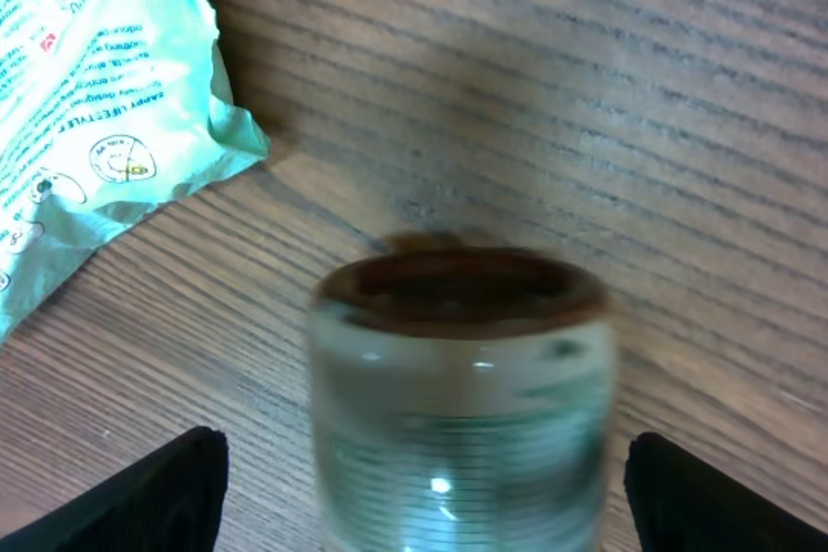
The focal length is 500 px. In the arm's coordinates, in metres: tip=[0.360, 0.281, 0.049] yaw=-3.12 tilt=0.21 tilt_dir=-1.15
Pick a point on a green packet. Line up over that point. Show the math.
Green packet: at (94, 124)
Where the gripper would land: (445, 347)
Error right in the image ≈ -0.073 m
Error up in the image ≈ 0.063 m
Image right, in the arm's axes = (cos(yaw), sin(yaw)) = (cos(-3.12), sin(-3.12)) = (-1.000, -0.022)
Image up, in the arm's axes = (-sin(yaw), cos(yaw)) = (0.022, -1.000)
Move = error right * image right + error up * image up = -0.073 * (-1.000, -0.022) + 0.063 * (0.022, -1.000) = (0.074, -0.061) m
Target = tip + move = (0.360, 0.281) + (0.074, -0.061) = (0.434, 0.220) m
Distance to move = sqrt(0.074^2 + (-0.061)^2) = 0.096 m
Already lined up (within 0.02 m)? 0.096 >= 0.02, so no
